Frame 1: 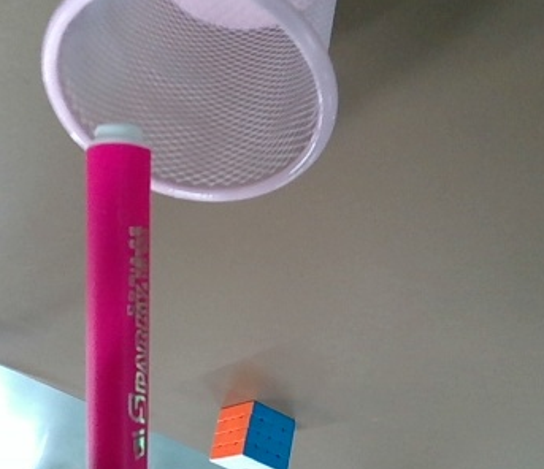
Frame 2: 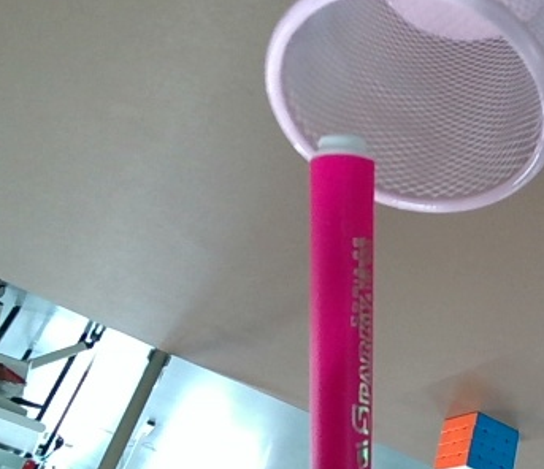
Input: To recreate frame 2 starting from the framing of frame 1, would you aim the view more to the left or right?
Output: Left.
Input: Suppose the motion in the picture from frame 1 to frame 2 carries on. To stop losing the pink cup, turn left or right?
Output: Right.
